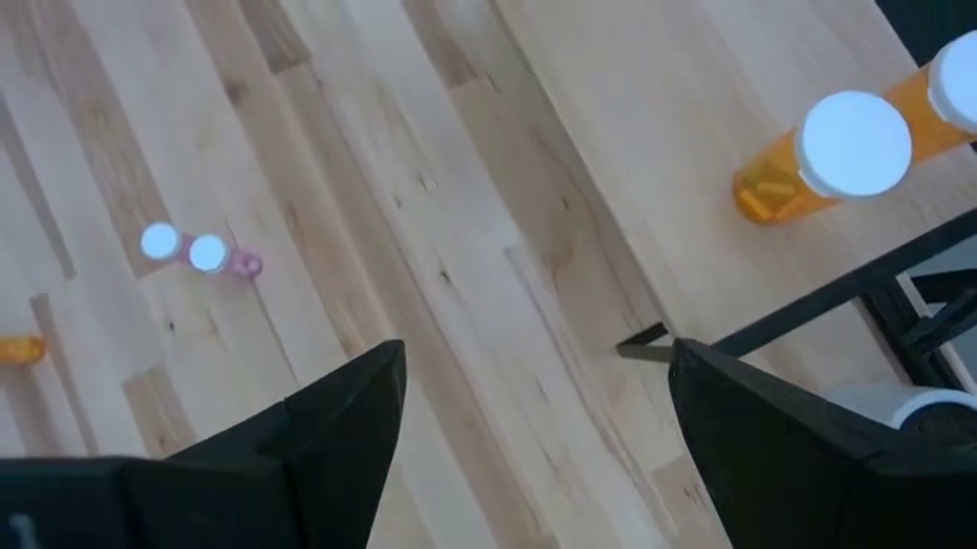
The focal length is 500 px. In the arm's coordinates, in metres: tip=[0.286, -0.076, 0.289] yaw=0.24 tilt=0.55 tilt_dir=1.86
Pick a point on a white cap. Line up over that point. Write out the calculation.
White cap: at (852, 145)
Where the gripper would land: (519, 370)
Gap right in the image ≈ 0.135 m
Gap up in the image ≈ 0.088 m
Image right, in the arm's axes = (cos(yaw), sin(yaw)) = (cos(0.24), sin(0.24)) = (0.971, 0.238)
Image up, in the arm's axes = (-sin(yaw), cos(yaw)) = (-0.238, 0.971)
Move = gap right × image right + gap up × image up = 0.135 × (0.971, 0.238) + 0.088 × (-0.238, 0.971) = (0.110, 0.118) m
Goal = tip + move = (0.286, -0.076) + (0.110, 0.118) = (0.396, 0.042) m
Distance to move = √(0.110² + 0.118²) = 0.161 m
Already lined up (within 0.02 m)? 0.161 ≥ 0.02, so no
